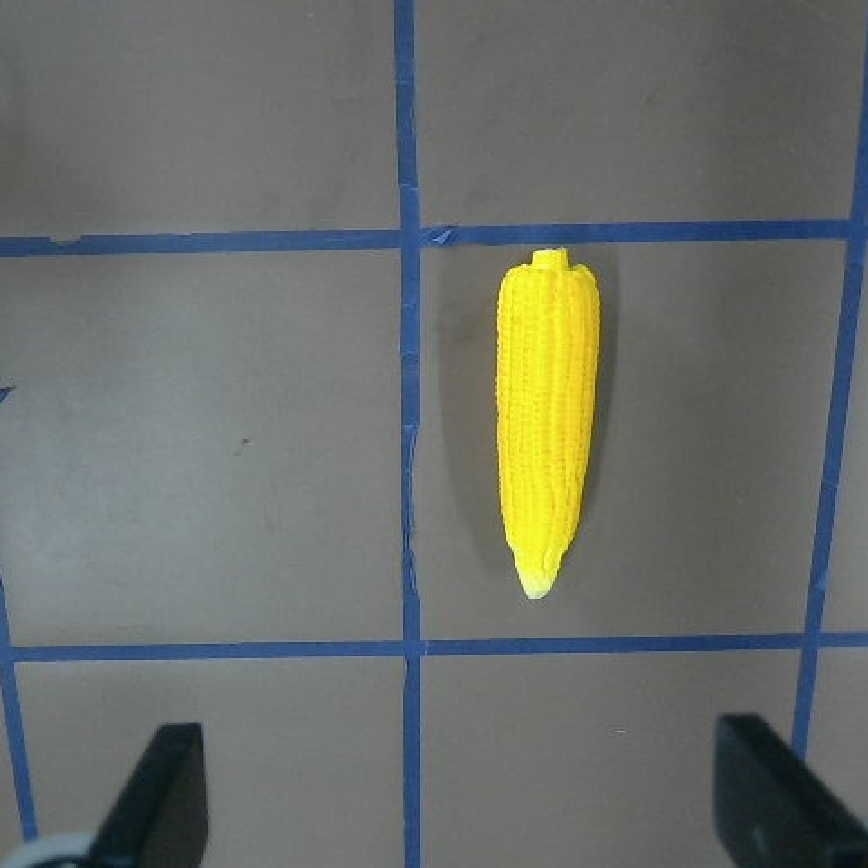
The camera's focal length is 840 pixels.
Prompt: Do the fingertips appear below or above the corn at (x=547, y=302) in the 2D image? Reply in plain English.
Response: In the 2D image, the fingertips are below the corn at (x=547, y=302).

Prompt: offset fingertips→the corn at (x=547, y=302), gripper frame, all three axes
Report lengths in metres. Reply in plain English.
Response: To get to the corn at (x=547, y=302): 0.060 metres to the right, 0.096 metres up and 0.256 metres forward.

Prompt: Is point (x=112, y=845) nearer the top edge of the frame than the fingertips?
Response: No.

